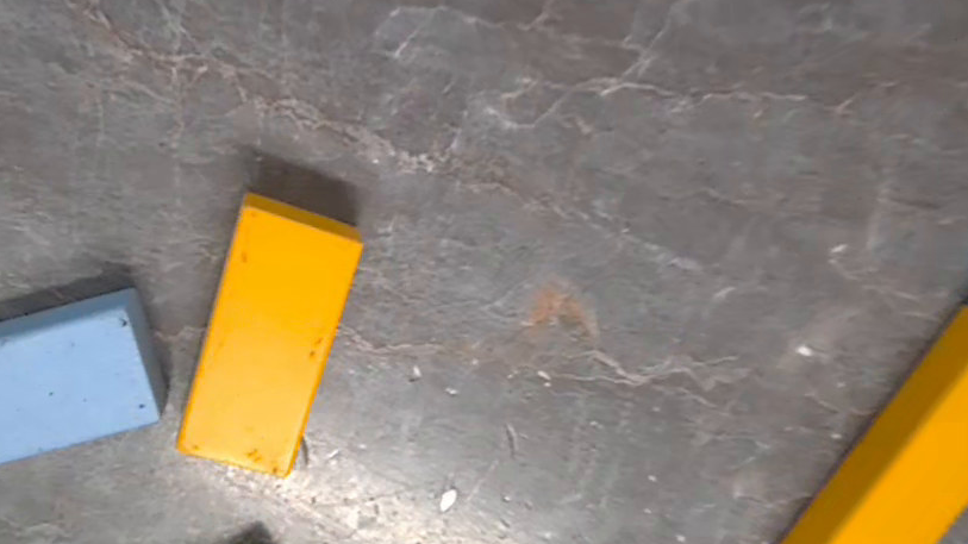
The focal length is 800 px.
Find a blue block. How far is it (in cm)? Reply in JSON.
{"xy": [45, 380], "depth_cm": 18.4}
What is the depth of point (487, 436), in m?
0.217
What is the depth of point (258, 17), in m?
0.182
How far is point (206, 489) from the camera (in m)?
0.213
